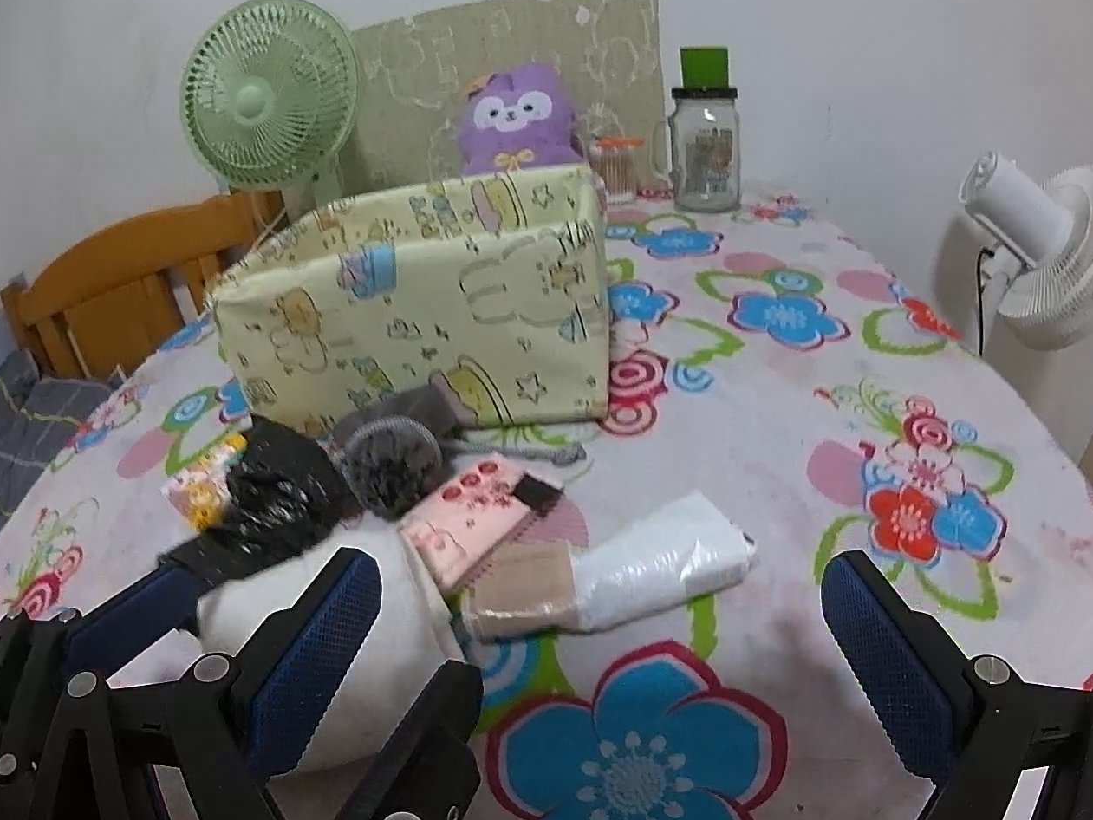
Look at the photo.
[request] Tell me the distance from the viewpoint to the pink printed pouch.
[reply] 7.8 inches
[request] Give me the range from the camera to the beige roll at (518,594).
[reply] 6.1 inches
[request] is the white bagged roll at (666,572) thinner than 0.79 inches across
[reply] Nope
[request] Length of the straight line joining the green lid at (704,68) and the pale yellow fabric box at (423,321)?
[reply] 17.2 inches
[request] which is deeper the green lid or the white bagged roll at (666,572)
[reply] The green lid
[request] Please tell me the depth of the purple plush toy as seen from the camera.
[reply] 20.9 inches
